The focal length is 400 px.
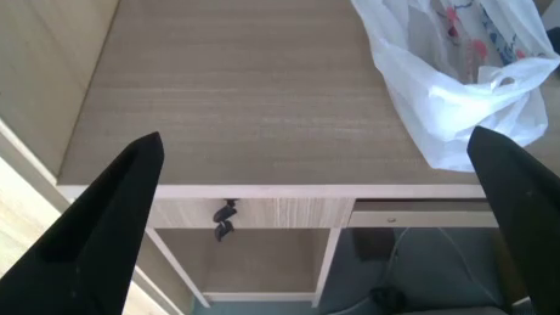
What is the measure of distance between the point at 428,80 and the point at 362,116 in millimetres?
114

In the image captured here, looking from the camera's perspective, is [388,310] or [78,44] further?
[388,310]

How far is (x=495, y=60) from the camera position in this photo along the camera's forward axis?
457 millimetres

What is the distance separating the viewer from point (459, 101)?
0.34m

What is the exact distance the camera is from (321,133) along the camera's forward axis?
0.44 m

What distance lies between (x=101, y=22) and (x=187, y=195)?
0.27 meters

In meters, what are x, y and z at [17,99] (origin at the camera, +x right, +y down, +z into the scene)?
(-0.226, -0.050, 0.347)

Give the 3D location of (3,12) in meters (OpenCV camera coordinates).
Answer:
(-0.227, -0.119, 0.330)

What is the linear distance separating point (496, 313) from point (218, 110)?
91.4 cm

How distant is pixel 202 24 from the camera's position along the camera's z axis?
0.54 meters

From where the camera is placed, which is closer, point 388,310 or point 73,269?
point 73,269

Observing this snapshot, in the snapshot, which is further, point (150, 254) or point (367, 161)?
point (150, 254)

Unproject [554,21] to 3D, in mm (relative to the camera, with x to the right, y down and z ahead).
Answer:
(337, -167, 497)

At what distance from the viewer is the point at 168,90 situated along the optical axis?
0.47 metres

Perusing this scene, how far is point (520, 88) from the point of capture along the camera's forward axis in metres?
0.35

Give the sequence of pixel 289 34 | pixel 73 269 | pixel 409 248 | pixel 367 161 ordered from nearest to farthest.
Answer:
pixel 73 269 < pixel 367 161 < pixel 289 34 < pixel 409 248

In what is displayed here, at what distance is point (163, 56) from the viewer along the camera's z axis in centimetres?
50.6

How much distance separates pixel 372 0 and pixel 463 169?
0.24 m

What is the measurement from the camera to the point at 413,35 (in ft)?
1.70

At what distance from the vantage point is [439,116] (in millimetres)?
351

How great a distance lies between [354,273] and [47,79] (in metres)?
0.86

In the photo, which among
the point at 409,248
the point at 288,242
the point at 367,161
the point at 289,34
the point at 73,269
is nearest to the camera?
the point at 73,269

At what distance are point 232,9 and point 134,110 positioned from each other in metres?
0.21
